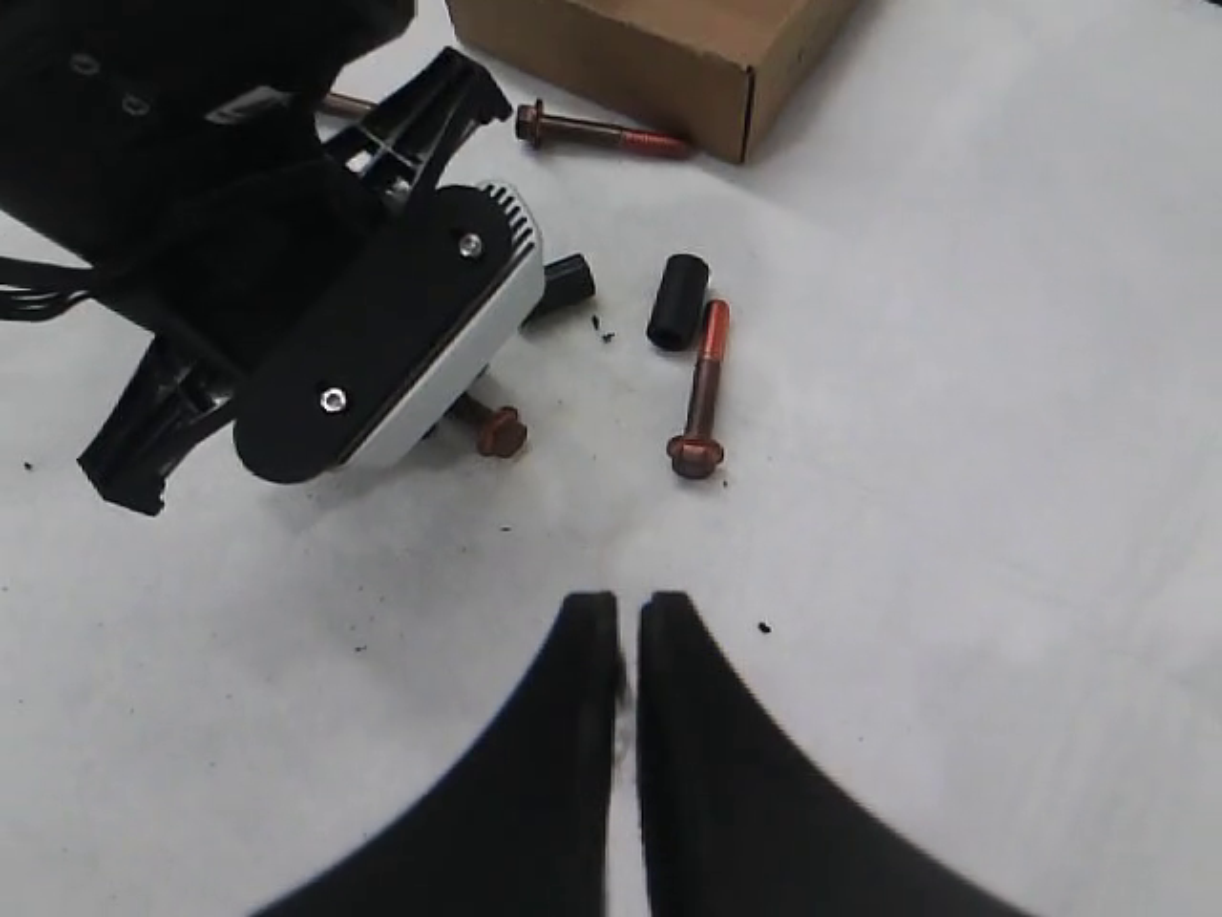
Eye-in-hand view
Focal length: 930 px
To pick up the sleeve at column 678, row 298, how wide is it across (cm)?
1.9 cm
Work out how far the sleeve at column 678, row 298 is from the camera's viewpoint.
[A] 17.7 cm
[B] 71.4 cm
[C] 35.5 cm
C
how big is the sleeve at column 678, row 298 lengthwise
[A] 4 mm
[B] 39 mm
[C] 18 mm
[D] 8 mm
B
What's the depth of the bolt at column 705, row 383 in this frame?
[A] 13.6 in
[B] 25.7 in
A
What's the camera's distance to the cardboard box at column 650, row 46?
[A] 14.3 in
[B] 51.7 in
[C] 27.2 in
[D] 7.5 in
A
